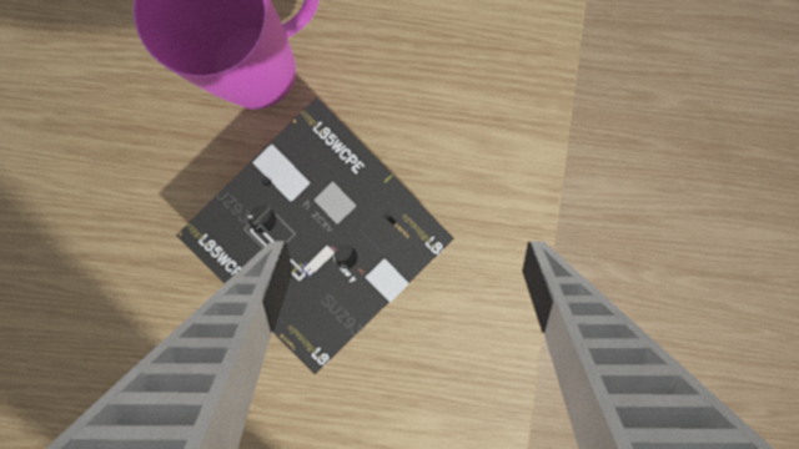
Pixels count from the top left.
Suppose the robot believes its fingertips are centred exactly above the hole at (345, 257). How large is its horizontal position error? 1.6 inches
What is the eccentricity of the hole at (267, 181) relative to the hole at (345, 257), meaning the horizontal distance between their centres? 2.9 inches
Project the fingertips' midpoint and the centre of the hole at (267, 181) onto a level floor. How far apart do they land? 3.9 inches
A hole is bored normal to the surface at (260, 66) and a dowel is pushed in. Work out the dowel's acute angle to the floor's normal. 89°
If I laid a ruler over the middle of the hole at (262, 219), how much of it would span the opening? 0.8 inches
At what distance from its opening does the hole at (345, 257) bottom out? 0.3 inches
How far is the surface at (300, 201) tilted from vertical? 90°
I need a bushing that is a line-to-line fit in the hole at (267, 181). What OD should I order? 0.3 inches
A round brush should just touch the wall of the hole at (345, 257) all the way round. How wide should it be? 0.7 inches
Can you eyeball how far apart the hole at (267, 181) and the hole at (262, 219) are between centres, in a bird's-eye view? 1.0 inches
